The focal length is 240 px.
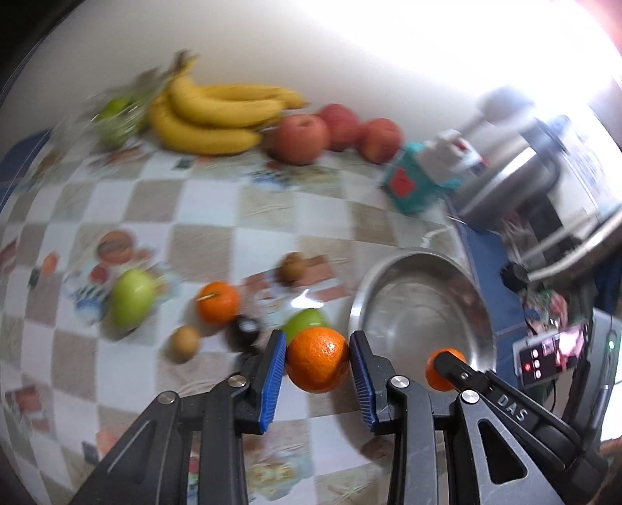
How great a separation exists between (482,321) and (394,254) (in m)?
0.176

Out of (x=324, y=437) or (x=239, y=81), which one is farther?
(x=239, y=81)

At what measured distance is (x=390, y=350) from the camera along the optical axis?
0.239 meters

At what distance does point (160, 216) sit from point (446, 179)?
331 mm

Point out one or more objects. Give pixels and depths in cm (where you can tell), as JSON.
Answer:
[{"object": "steel bowl", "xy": [421, 272], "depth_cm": 28.1}, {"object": "steel kettle", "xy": [517, 171]}, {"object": "teal box", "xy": [408, 186], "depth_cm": 30.3}]

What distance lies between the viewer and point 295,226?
0.851 ft

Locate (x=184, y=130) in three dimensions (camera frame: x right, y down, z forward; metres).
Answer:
(-0.164, -0.180, 0.229)

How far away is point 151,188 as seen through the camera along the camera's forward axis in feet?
0.711

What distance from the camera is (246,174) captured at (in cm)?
26.5

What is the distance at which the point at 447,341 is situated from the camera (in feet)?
0.884

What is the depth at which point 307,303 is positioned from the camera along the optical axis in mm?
231

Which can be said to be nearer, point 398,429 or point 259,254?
point 398,429

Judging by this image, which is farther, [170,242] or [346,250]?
[346,250]

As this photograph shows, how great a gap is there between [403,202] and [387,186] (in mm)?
39

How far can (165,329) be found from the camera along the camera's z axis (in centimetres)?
17.7

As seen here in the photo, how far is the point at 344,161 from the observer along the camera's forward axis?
0.340 m

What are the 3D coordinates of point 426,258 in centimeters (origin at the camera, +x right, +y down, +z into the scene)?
(13.7, -1.9, 27.1)

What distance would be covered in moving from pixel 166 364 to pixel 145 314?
0.047m
